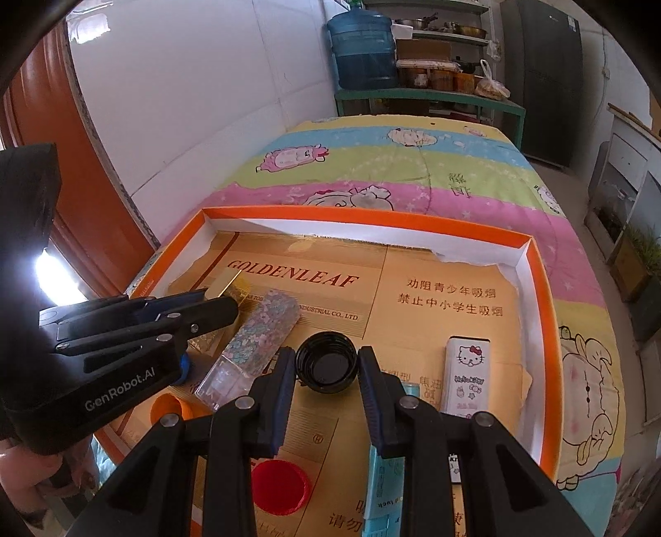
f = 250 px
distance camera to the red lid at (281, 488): 10 centimetres
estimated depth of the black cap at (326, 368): 12 centimetres
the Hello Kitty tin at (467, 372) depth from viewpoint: 11 centimetres
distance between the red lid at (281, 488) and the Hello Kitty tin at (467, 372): 11 centimetres
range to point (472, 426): 6 centimetres
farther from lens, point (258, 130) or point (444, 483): point (258, 130)
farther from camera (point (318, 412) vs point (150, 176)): point (150, 176)
